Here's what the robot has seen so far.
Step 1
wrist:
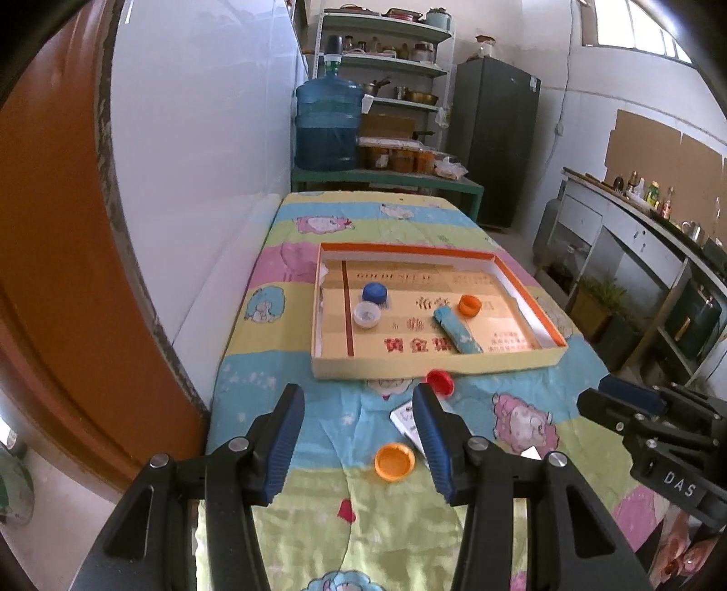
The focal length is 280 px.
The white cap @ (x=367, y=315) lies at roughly 321 millimetres from the camera.
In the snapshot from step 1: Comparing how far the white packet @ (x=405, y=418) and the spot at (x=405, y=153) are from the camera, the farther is the spot at (x=405, y=153).
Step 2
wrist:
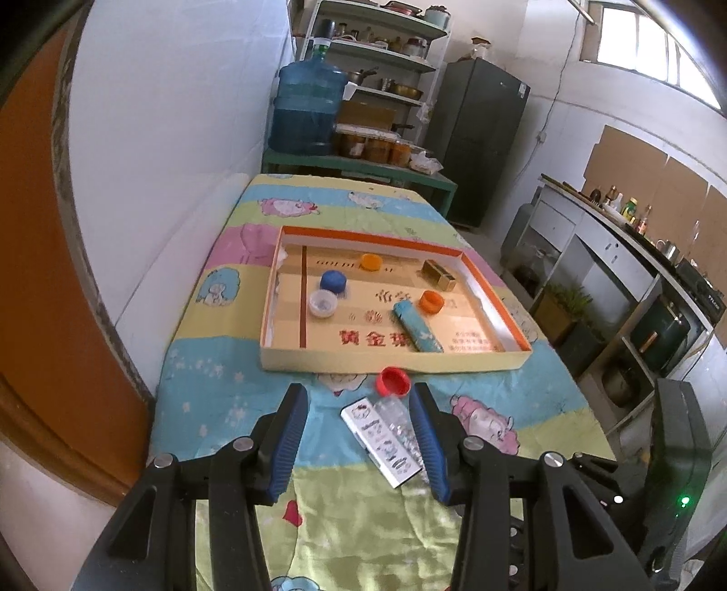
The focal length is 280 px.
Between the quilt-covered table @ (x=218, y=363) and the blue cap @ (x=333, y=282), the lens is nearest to the quilt-covered table.
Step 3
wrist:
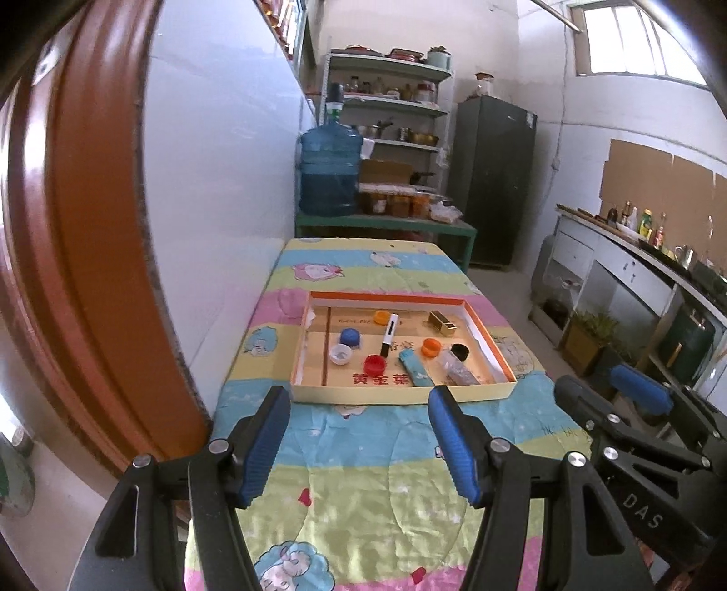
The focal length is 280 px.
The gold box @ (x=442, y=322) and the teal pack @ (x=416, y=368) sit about 130 millimetres from each other.
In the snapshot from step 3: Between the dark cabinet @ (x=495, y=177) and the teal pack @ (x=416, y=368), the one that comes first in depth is the teal pack.
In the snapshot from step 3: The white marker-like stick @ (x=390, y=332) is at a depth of 412 millimetres.
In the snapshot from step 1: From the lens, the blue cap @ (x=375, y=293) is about 335 millimetres away.
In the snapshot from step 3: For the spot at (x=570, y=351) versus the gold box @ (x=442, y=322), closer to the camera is the gold box @ (x=442, y=322).
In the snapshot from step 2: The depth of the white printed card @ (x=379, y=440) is 200 millimetres.
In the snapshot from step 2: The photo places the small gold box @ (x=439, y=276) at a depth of 392 millimetres.
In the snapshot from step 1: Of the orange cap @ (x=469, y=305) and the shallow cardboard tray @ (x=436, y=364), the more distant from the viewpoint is the orange cap.
